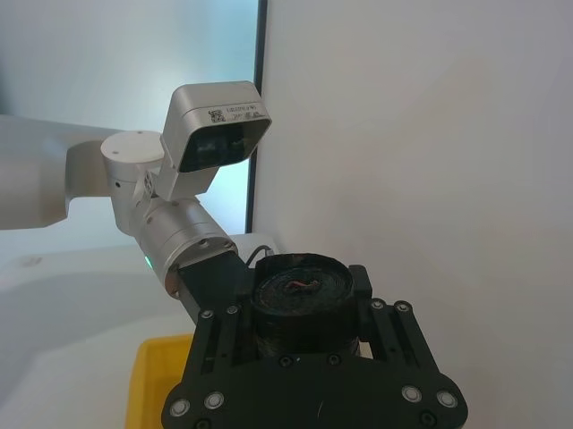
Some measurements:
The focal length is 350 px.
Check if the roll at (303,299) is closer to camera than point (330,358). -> no
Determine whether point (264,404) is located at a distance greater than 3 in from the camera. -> yes
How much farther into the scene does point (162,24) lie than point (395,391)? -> approximately 27.0 in
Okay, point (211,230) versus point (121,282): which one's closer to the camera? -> point (211,230)
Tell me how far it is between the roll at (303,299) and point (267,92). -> approximately 26.9 in
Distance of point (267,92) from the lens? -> approximately 30.0 in
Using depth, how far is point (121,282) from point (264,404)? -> approximately 22.7 in
